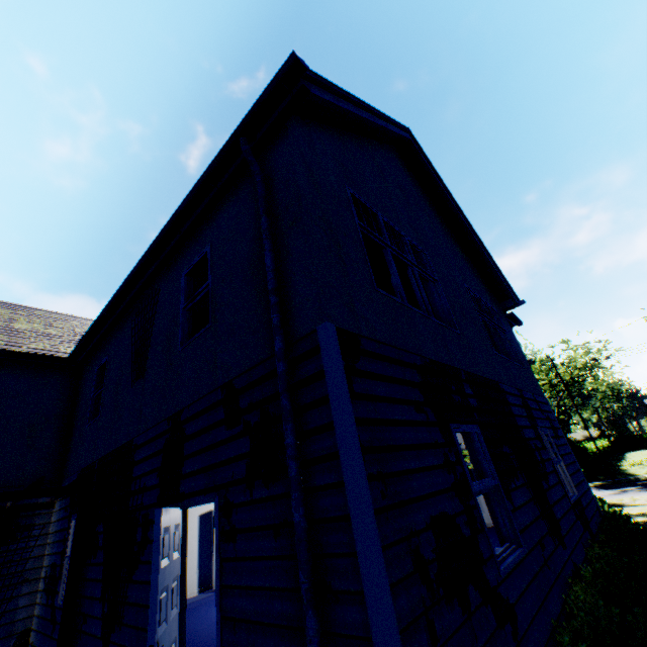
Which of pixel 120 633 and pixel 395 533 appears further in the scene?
pixel 120 633

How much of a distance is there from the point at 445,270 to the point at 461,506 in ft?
18.4

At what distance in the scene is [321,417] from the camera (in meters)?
2.88

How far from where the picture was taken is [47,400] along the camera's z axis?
9.25m

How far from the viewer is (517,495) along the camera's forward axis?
478cm

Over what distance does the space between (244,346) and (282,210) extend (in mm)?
1785

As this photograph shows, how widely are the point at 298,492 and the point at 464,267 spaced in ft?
29.5

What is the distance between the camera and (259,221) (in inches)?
176

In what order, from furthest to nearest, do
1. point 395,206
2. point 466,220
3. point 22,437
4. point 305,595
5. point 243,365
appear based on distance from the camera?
1. point 466,220
2. point 22,437
3. point 395,206
4. point 243,365
5. point 305,595

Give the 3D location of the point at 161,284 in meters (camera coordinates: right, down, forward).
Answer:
(-3.37, -0.81, 6.71)

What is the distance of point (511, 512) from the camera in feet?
14.2

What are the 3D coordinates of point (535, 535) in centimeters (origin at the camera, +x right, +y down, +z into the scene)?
(303, 303, 463)

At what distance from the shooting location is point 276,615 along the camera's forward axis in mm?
2717

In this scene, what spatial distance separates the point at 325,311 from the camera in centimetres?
319

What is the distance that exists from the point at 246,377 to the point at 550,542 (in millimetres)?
5272

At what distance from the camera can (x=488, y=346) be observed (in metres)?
7.64

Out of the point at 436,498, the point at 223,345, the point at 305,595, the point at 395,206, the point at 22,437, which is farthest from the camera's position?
the point at 22,437

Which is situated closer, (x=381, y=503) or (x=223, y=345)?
(x=381, y=503)

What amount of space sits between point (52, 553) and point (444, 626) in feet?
31.1

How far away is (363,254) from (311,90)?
2.28 metres

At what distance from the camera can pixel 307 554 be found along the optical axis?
2.53 meters

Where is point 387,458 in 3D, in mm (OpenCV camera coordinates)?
(575, 1208, 2896)

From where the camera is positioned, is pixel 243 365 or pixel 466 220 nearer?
pixel 243 365
